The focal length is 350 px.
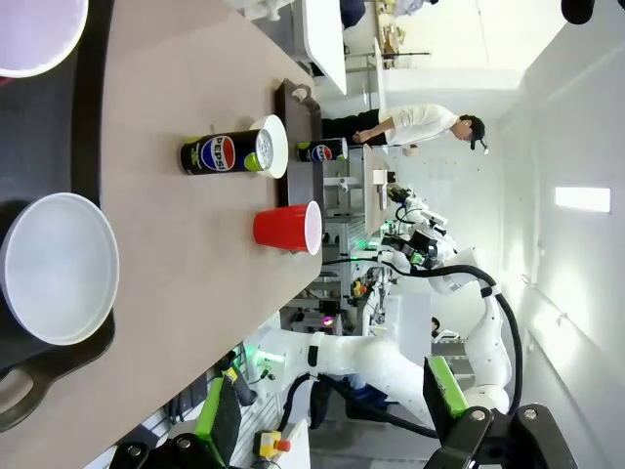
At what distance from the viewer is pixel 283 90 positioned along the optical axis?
71.7 cm

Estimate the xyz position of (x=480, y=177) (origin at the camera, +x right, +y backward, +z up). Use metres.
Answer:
(2.358, -4.514, 0.874)

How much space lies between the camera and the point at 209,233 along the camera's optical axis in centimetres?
50.9

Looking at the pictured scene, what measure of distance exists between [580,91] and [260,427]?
11.818 ft

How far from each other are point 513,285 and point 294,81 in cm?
439.1

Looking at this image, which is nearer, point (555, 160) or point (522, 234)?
point (555, 160)

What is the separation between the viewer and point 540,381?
122.16 inches

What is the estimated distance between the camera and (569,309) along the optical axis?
2744 mm

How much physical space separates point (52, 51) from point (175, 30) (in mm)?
257

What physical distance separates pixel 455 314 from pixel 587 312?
215.4 cm

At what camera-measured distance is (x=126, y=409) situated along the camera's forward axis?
0.327 meters

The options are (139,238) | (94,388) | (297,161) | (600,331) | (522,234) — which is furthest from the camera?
(522,234)

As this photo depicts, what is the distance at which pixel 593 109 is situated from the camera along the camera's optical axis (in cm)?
226.2

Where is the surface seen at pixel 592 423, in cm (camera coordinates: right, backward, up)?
(238.6, -201.9, -156.2)

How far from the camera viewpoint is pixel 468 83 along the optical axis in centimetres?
355.3

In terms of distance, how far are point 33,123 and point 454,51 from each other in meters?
4.371

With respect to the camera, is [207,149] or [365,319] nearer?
[207,149]

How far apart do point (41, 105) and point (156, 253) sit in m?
0.221

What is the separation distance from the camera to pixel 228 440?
0.353ft

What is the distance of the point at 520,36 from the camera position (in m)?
3.205

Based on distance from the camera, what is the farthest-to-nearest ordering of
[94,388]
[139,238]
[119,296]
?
[139,238]
[119,296]
[94,388]

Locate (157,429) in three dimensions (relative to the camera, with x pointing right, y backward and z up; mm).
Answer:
(-295, -566, -362)

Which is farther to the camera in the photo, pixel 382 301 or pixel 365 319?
pixel 382 301
